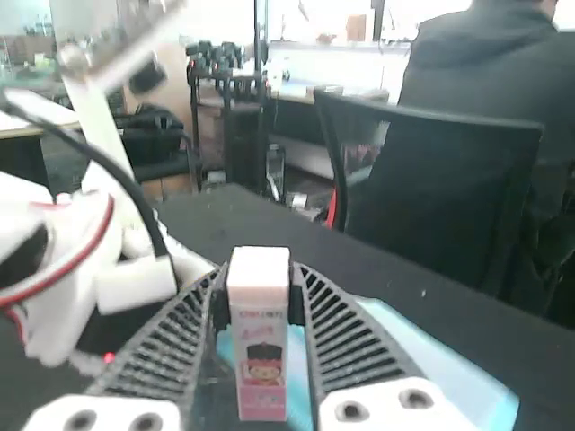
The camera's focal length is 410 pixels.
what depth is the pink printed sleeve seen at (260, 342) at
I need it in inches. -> Its depth is about 5.1 in.
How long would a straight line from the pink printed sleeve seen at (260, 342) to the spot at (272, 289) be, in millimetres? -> About 22 mm apart.
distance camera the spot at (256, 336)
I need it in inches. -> The camera is 5.0 in from the spot at (256, 336).
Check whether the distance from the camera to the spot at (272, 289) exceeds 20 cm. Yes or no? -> no
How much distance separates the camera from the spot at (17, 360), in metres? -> It's roughly 0.374 m from the lens.
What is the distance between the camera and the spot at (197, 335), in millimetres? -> 96 mm.
